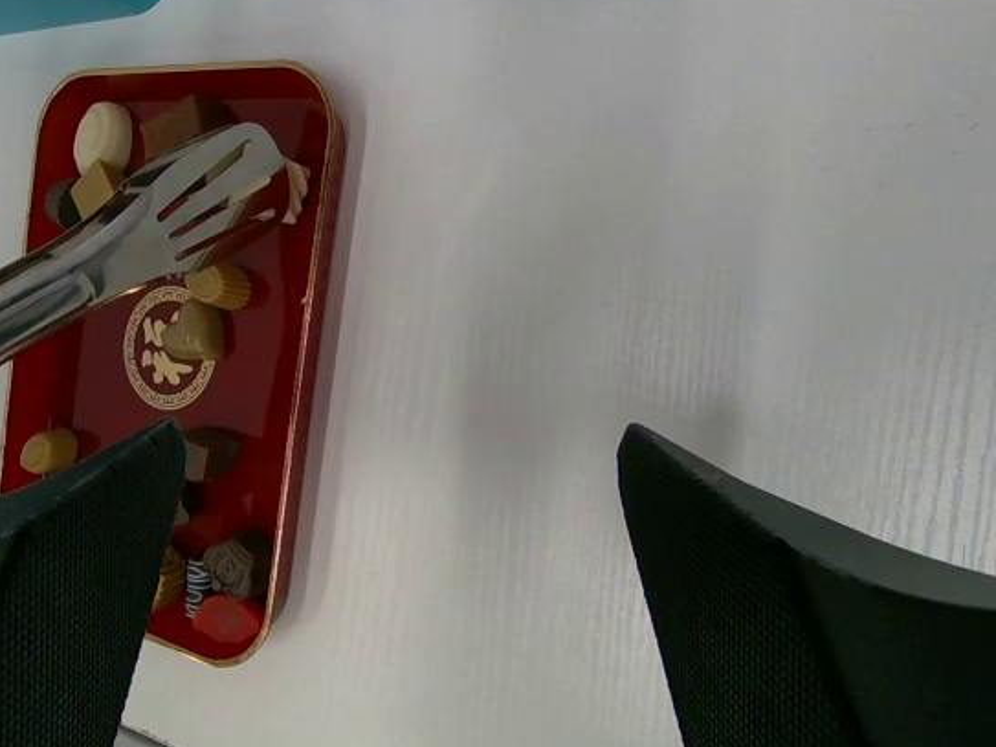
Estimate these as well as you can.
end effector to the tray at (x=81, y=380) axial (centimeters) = 12.8
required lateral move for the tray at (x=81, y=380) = left
